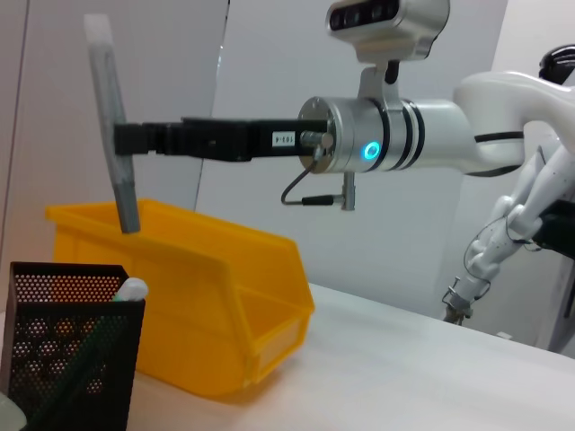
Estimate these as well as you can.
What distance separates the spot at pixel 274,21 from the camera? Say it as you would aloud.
eighty-three centimetres

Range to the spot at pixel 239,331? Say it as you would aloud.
forty-two centimetres

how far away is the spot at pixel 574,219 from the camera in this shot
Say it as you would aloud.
one hundred eighty-four centimetres

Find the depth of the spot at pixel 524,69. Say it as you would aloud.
two hundred thirty-six centimetres

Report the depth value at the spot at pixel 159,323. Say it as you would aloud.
forty-five centimetres

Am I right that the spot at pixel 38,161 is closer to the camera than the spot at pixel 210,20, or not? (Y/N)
Y

